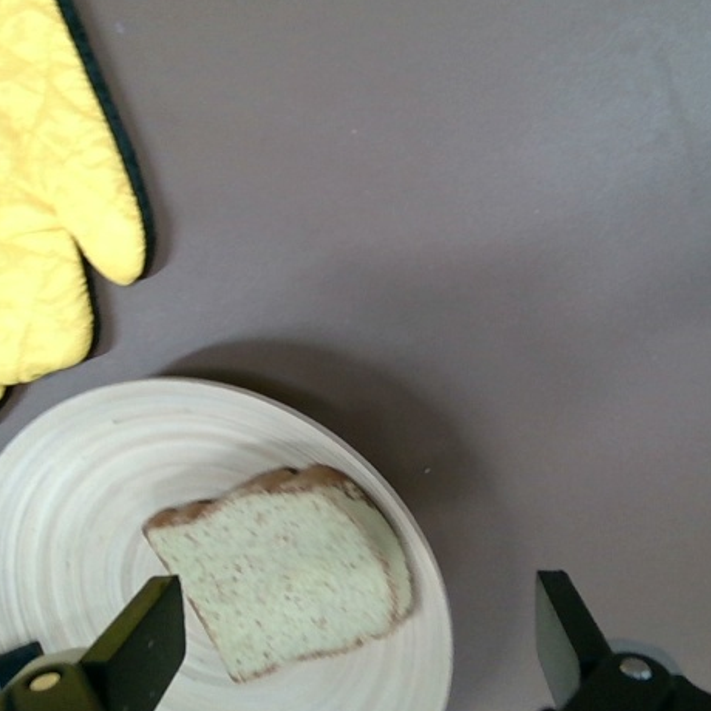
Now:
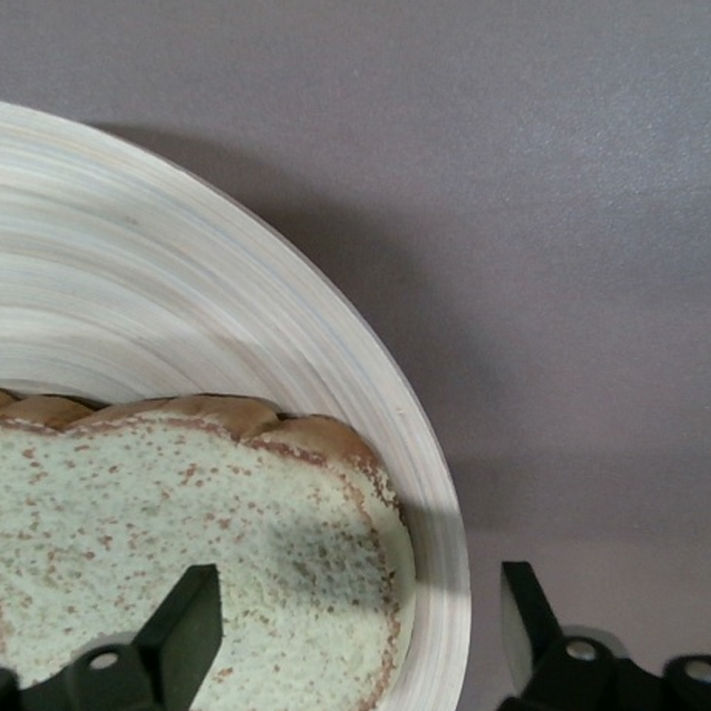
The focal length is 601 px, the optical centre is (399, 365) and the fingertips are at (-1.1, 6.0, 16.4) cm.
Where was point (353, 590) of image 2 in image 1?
[356, 551]
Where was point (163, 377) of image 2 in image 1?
[235, 475]
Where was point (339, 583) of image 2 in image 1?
[348, 550]
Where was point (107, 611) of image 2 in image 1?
[254, 608]
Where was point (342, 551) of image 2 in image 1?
[341, 531]
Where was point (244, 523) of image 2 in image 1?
[293, 534]
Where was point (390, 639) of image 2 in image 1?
[385, 571]
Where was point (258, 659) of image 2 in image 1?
[334, 607]
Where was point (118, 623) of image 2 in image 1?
[261, 613]
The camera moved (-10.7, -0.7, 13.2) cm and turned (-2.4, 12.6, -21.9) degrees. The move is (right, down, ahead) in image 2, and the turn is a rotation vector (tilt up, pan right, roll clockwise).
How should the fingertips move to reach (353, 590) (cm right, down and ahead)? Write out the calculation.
Match in image 1: (356, 551)
Lens distortion: small
Corrected for the turn = (356, 551) rotated by (2.4, -12.6, 21.9) degrees = (157, 477)
Parallax in x = 157 - 353 = -196 px
Pixels from centre = 157 - 399 = -242 px
Depth = (focal length * move right - pixels from centre * move ahead) / parallax = (601 * (-10.7) - (-242) * 13.2) / (-196) = (-6430.7 - (-3194.4)) / (-196) = -3236.3 / (-196) = 16.5 cm
Right of the camera = (x - centre x) * depth / focal length = (353 - 399) * 16.5 / 601 = -1.3 cm
Down from the camera = (y - centre y) * depth / focal length = (590 - 365) * 16.5 / 601 = 6.2 cm
From the fingertips = (right, down, depth) - fingertips = (-1.3, 6.2, 16.5) - (-1.1, 6.0, 16.4) = (-0.2, 0.2, 0.1) cm
Would closing now pinch that exact spot? yes
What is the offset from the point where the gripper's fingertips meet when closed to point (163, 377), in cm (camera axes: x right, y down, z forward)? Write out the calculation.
Match in image 1: (235, 475)
Lens distortion: small
Corrected for the turn = (235, 475) rotated by (2.4, -12.6, 21.9) degrees = (57, 357)
Parallax in x = 57 - 163 = -106 px
Pixels from centre = 57 - 399 = -342 px
Depth = (focal length * move right - pixels from centre * move ahead) / parallax = (601 * (-10.7) - (-342) * 13.2) / (-106) = (-6430.7 - (-4514.4)) / (-106) = -1916.3 / (-106) = 18.1 cm
Right of the camera = (x - centre x) * depth / focal length = (163 - 399) * 18.1 / 601 = -7.1 cm
Down from the camera = (y - centre y) * depth / focal length = (377 - 365) * 18.1 / 601 = 0.4 cm
From the fingertips = (right, down, depth) - fingertips = (-7.1, 0.4, 18.1) - (-1.1, 6.0, 16.4) = (-6.0, -5.6, 1.7) cm
Would closing now pinch that exact spot? no
